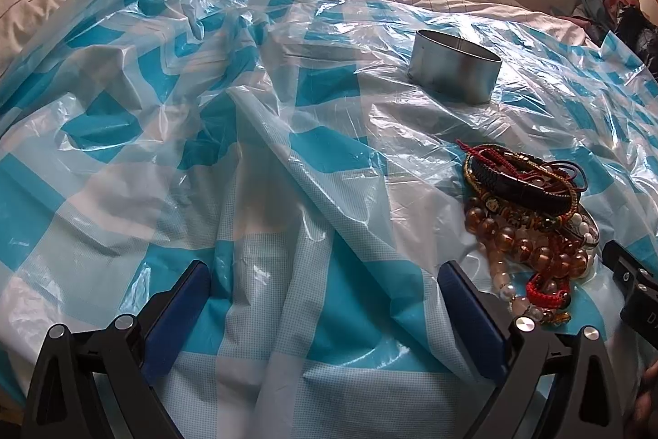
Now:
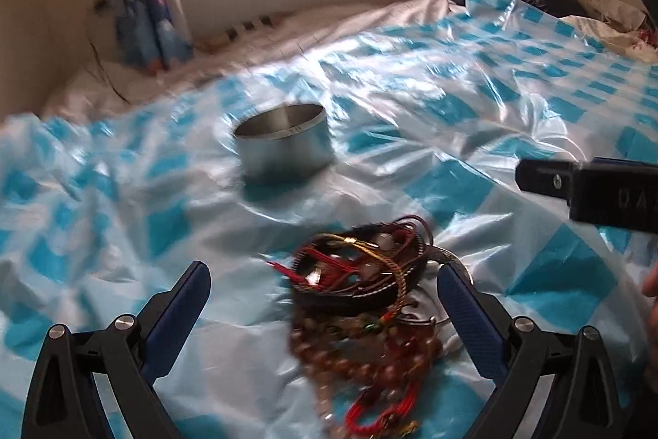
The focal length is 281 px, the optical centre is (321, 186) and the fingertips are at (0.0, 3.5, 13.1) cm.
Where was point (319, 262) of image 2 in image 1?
[499, 162]
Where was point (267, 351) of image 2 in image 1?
[452, 218]
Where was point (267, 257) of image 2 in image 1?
[442, 141]
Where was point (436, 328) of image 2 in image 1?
[583, 246]
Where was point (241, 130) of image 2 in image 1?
[425, 34]
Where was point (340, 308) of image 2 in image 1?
[525, 199]
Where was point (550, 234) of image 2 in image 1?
[639, 237]
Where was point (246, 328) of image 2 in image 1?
[437, 190]
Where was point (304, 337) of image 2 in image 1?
[485, 216]
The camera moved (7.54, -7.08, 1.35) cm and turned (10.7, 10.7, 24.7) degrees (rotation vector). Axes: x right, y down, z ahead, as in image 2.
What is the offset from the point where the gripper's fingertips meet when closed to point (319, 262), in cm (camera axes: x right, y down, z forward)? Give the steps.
Match in image 1: (499, 162)
Lens distortion: too large to triangulate
Estimated depth ≈ 16.4 cm
Right of the camera ≈ -0.1 cm
Down from the camera ≈ 4.6 cm
Offset = (right, down, depth) − fingertips = (-0.1, 4.6, 16.4) − (0.0, 3.5, 13.1) = (-0.1, 1.1, 3.3) cm
Between the fingers? no
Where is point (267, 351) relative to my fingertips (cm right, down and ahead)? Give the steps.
Match in image 1: (452, 218)
Lens distortion: too large to triangulate
Estimated depth ≈ 12.4 cm
Right of the camera ≈ -2.7 cm
Down from the camera ≈ 8.4 cm
Offset = (right, down, depth) − fingertips = (-2.7, 8.4, 12.4) − (0.0, 3.5, 13.1) = (-2.7, 4.9, -0.7) cm
Between the fingers? no
